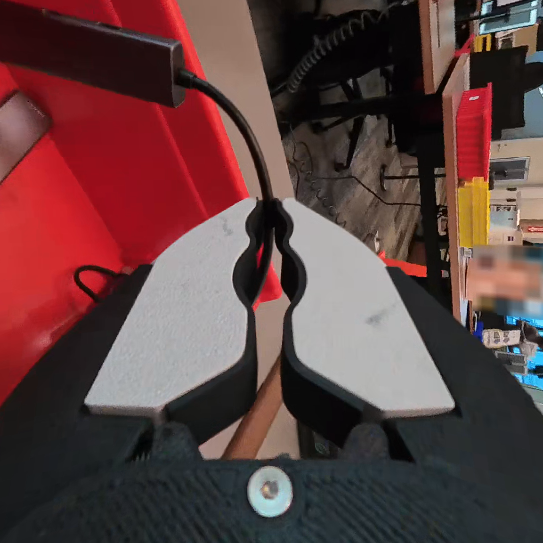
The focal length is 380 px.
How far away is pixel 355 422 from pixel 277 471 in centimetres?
1.9

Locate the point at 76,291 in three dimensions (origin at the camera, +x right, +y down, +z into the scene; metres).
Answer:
(-0.110, 0.009, 0.217)

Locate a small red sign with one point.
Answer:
[536, 229]

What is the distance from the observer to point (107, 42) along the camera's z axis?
109 millimetres

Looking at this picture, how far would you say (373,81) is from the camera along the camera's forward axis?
2687mm

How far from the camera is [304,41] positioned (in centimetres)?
167.9

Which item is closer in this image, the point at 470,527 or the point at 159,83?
the point at 470,527

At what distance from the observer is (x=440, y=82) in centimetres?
134.8

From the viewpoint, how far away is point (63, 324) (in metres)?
0.21

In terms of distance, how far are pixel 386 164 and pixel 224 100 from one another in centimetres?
364.3

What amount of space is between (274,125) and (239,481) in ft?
1.28

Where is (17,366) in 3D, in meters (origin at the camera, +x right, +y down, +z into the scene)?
(-0.126, 0.045, 0.196)

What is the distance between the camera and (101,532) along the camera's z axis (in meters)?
0.05

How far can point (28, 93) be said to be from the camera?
0.578 feet

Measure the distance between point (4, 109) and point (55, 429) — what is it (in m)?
0.17

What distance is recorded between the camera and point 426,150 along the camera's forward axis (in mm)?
1410

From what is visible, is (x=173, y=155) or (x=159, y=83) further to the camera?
(x=173, y=155)
